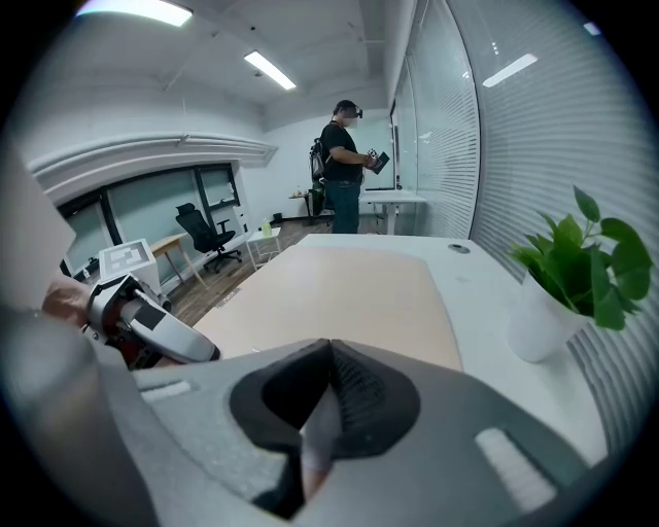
**Question:** Estimate the distance that separates the spot at (414, 168) and the spot at (282, 243). [cm]
**Answer:** 239 cm.

**Question:** Not the pixel distance, the real one: how far is the spot at (285, 139) from the spot at (437, 282), in cm?
**Answer:** 467 cm.

**Question:** what is distance between the spot at (214, 294) and the spot at (239, 313)
[cm]
**Answer:** 189 cm.

**Question:** the depth at the spot at (282, 243), in cm?
**Answer:** 282 cm.

**Question:** which is deeper the spot at (238, 217) or the spot at (437, 282)
**Answer:** The spot at (238, 217).

**Question:** please estimate depth for the spot at (414, 168)
[cm]
**Answer:** 147 cm.

